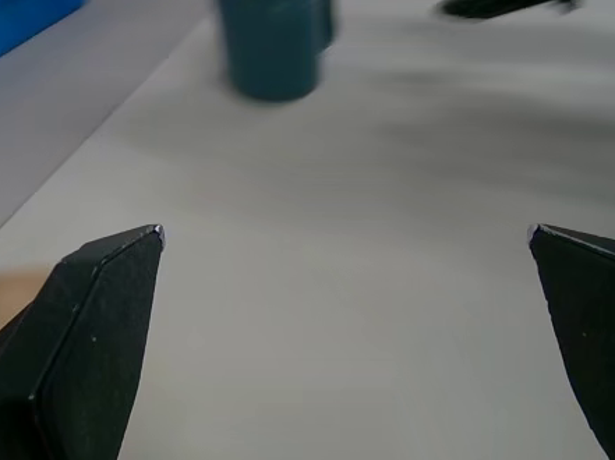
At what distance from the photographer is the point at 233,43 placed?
39.5cm

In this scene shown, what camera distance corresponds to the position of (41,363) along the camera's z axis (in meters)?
0.061

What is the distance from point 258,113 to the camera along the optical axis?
1.327 feet

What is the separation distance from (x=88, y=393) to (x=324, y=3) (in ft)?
1.187

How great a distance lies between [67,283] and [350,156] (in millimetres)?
298

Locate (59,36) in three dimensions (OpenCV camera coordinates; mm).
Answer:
(-244, -190, 530)

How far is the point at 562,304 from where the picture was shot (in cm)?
9.5

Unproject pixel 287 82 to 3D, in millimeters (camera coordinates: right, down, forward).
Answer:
(-14, -108, 403)

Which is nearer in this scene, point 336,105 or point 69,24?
point 336,105

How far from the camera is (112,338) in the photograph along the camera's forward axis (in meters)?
0.077

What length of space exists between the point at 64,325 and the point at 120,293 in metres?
0.016

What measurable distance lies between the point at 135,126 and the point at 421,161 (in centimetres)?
21.0

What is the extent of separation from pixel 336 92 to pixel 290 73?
1.64 inches

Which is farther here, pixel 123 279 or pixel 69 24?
pixel 69 24

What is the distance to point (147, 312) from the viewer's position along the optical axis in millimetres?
95

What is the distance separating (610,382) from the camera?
0.080 meters

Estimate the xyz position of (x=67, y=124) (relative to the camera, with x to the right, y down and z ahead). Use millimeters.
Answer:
(-183, -80, 414)

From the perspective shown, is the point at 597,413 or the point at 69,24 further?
the point at 69,24

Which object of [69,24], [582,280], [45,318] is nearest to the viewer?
[45,318]

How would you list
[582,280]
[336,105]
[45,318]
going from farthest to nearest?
[336,105] → [582,280] → [45,318]

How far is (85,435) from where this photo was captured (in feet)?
0.224

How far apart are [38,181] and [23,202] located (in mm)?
21

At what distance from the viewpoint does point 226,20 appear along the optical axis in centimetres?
38.6
